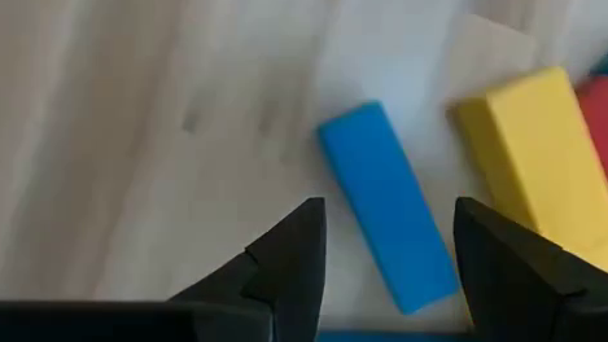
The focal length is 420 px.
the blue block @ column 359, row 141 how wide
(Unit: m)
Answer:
I'd say 0.025m.
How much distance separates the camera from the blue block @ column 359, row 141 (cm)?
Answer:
I'd estimate 15.2cm.
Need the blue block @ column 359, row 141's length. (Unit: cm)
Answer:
I'd put the blue block @ column 359, row 141 at 7.6cm.
